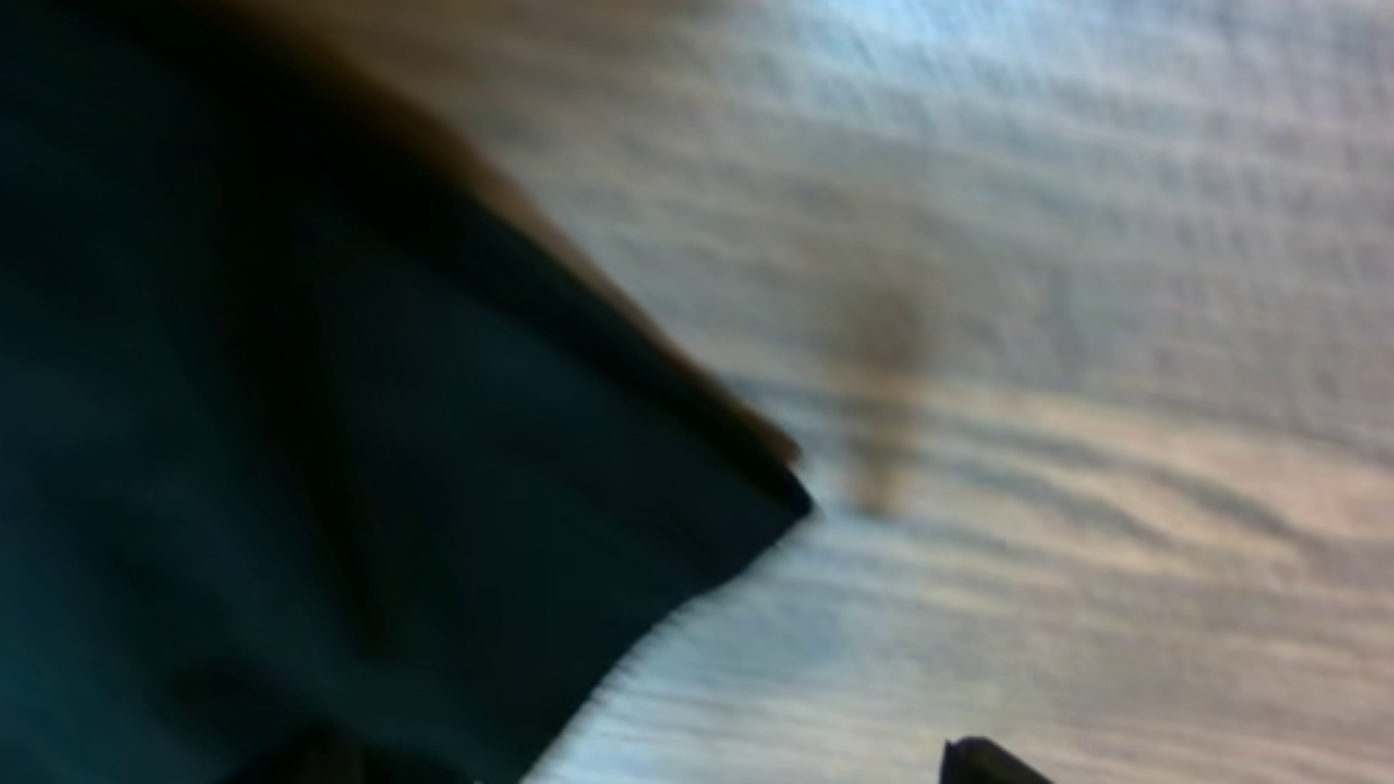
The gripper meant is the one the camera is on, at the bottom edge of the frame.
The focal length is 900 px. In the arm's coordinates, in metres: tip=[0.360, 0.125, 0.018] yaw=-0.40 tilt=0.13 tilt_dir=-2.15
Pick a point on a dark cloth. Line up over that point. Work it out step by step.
Dark cloth: pixel (242, 466)
Spot straight below the gripper: (654, 595)
Offset right in the image ≈ -0.048 m
Offset up in the image ≈ 0.021 m
Image right, in the arm's axes = (cos(yaw), sin(yaw)) = (cos(-0.40), sin(-0.40)) = (0.921, -0.389)
Image up, in the arm's axes = (-sin(yaw), cos(yaw)) = (0.389, 0.921)
Move = offset right × image right + offset up × image up = -0.048 × (0.921, -0.389) + 0.021 × (0.389, 0.921) = (-0.036, 0.038) m
Goal = tip + move = (0.360, 0.125) + (-0.036, 0.038) = (0.324, 0.163) m
Distance to move = √((-0.036)² + 0.038²) = 0.052 m
Lined up before the move (within 0.02 m)? 0.052 ≥ 0.02, so no
